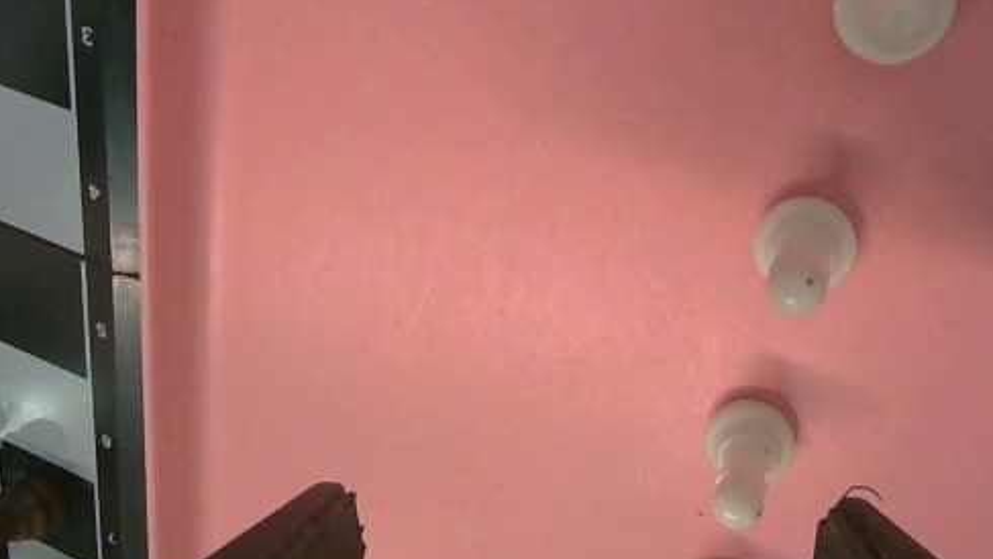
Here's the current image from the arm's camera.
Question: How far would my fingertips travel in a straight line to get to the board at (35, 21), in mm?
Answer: approx. 139 mm

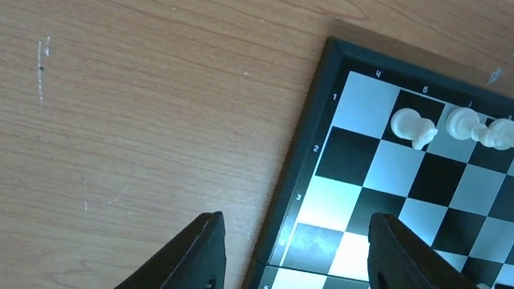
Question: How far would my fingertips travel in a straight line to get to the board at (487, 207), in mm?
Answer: approx. 198 mm

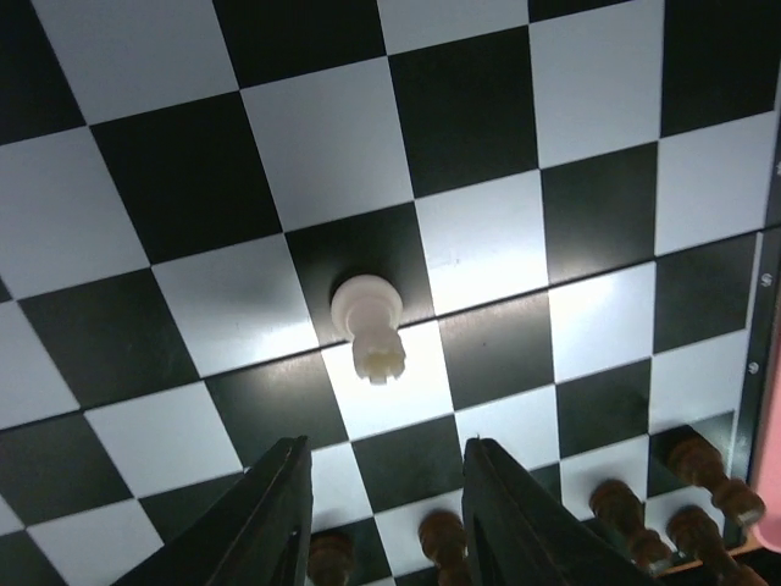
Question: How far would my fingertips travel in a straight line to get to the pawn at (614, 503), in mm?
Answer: approx. 105 mm

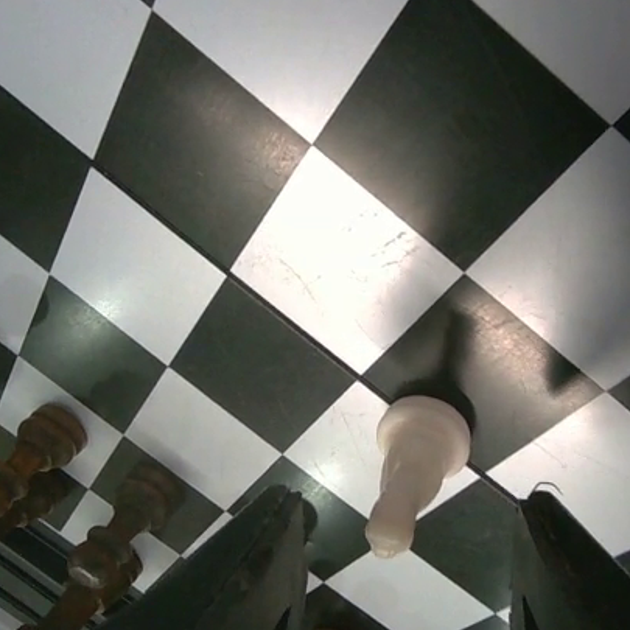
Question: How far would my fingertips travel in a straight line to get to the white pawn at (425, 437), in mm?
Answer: approx. 16 mm

